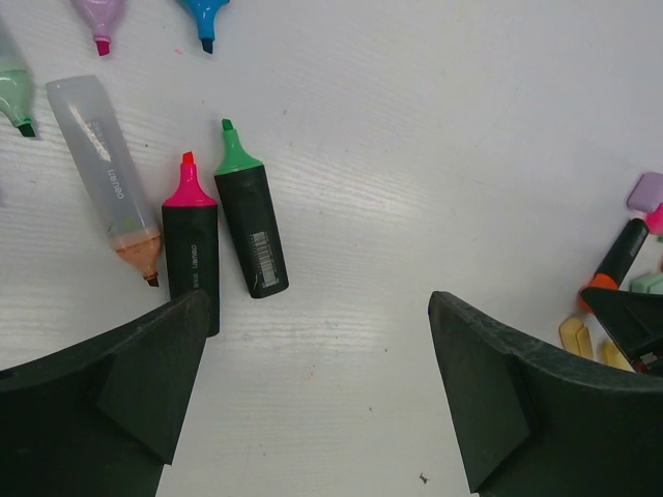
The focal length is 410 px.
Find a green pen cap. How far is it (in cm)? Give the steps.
Position in the image: (235, 161)
Endpoints: (228, 119), (239, 170)
Size in pixels = sqrt((239 - 228)**2 + (170 - 119)**2) = 52 px
Actual size ~ 2.7 cm
Distance from the camera = focal length * actual size / size in pixels = 410 * 2.7 / 52 = 21.3 cm
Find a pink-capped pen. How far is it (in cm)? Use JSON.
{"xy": [102, 15], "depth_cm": 17.9}
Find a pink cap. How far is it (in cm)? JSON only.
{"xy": [190, 196], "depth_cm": 20.3}
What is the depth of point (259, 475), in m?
0.262
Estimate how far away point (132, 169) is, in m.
0.196
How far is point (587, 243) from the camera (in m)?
0.375
